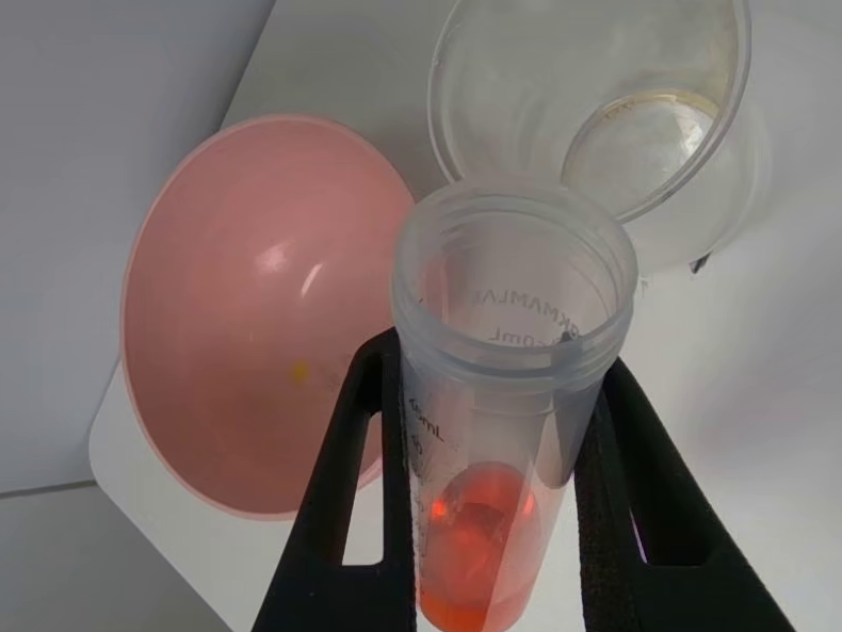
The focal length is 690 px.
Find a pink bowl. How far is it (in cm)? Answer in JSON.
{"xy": [263, 252], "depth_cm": 31.5}
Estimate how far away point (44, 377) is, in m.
0.362
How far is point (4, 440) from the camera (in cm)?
36.3
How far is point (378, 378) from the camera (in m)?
0.118
